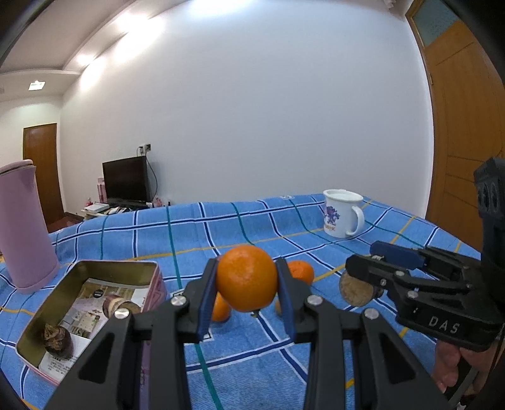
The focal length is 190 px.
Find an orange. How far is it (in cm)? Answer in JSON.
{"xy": [246, 277], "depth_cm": 9.6}
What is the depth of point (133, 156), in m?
1.72
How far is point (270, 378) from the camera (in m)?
0.13
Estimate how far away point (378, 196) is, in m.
1.17
